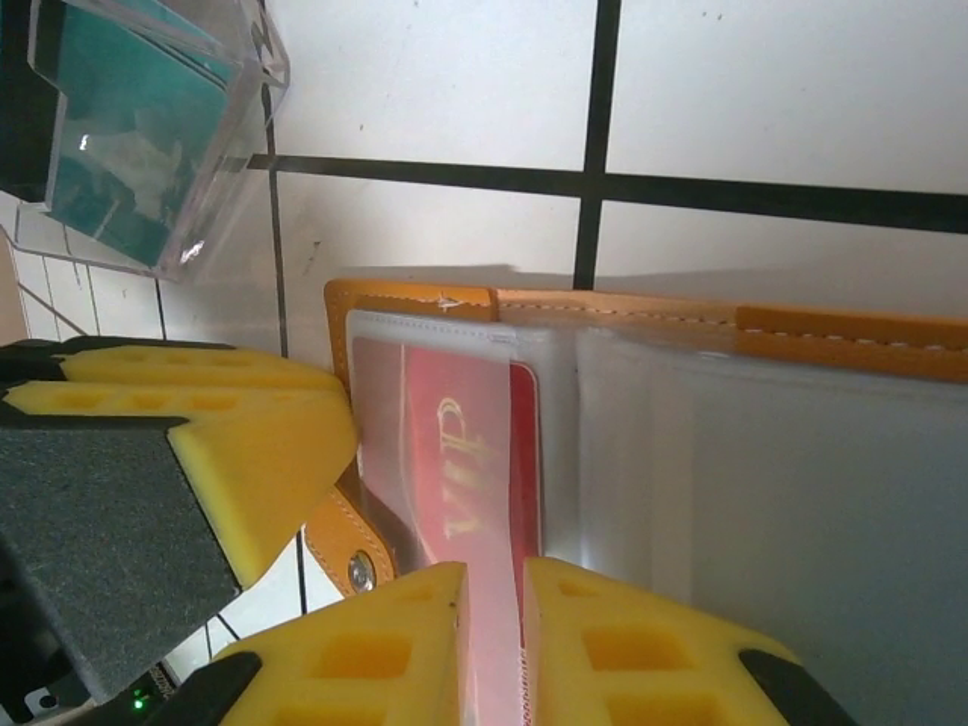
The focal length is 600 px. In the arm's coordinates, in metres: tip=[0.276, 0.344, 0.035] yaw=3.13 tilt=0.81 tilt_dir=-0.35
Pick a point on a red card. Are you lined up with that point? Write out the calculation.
Red card: at (454, 454)
Where the gripper would land if lowered straight down: (546, 559)
Error right in the picture ≈ -0.021 m
Error up in the picture ≈ 0.014 m
Picture right, in the arm's axes = (cos(yaw), sin(yaw)) = (cos(3.13), sin(3.13)) = (-1.000, 0.012)
Picture up, in the arm's axes = (-sin(yaw), cos(yaw)) = (-0.012, -1.000)
Move = error right · picture right + error up · picture up = -0.021 · (-1.000, 0.012) + 0.014 · (-0.012, -1.000) = (0.021, -0.014) m
Target = tip + move = (0.276, 0.344) + (0.021, -0.014) = (0.297, 0.330) m
Length of the move = √(0.021² + (-0.014)²) = 0.025 m
Lined up (within 0.02 m)? 0.025 ≥ 0.02, so no
